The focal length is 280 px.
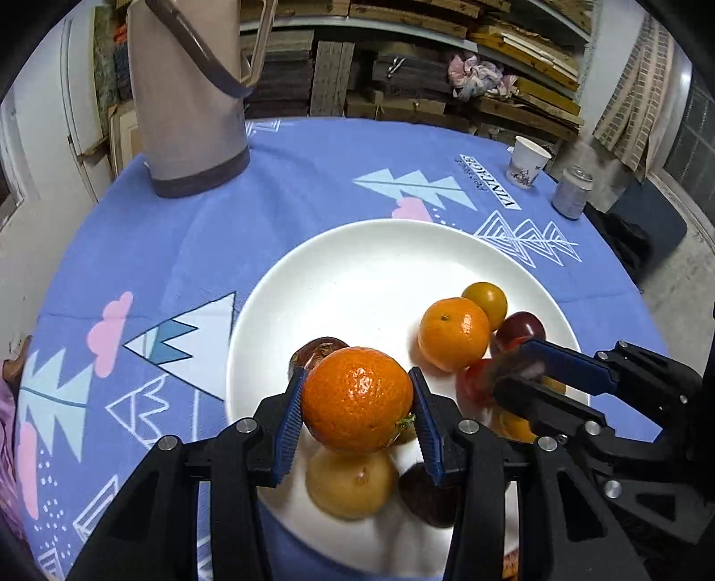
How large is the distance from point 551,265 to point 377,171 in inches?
10.44

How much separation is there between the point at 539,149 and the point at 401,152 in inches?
10.30

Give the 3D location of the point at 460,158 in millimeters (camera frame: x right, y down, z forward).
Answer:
(184, -265, 427)

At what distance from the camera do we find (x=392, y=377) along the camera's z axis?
0.10 m

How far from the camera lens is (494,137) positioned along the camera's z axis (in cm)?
108.9

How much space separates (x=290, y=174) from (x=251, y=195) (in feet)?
0.22

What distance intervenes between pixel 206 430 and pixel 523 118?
1.60m

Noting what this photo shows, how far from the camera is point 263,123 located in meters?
0.43

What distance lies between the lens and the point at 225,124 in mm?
258

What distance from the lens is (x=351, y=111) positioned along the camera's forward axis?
3.485ft

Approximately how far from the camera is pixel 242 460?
0.200 ft

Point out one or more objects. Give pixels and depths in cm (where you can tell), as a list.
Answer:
- orange [356,399]: 9.0 cm
- white plate [358,268]: 21.8 cm
- thermos [188,94]
- yellow fruit [351,485]: 10.4 cm
- cloth-covered table [313,179]: 32.1 cm

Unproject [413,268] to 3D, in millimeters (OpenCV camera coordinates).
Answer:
(47, -31, 230)

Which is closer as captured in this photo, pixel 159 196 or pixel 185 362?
pixel 185 362

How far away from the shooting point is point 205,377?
0.17 meters

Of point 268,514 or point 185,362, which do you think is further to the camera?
point 185,362

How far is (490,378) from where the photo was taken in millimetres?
145

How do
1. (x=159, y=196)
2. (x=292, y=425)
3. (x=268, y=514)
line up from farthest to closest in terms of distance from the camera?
(x=159, y=196) > (x=268, y=514) > (x=292, y=425)
